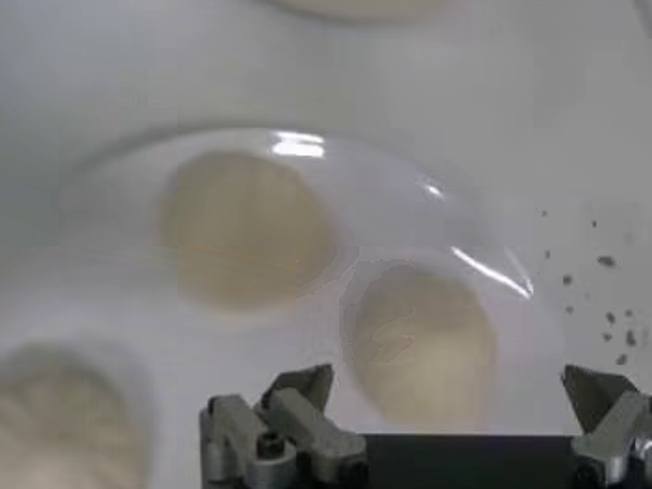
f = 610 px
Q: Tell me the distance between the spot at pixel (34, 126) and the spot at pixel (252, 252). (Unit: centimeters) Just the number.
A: 13.2
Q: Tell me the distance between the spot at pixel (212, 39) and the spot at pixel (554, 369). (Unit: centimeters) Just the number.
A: 29.4
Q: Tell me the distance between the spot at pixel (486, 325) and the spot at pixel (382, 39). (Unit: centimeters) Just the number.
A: 21.6
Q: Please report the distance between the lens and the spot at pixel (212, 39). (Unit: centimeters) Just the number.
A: 39.1
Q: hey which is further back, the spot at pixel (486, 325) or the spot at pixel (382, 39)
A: spot at pixel (382, 39)
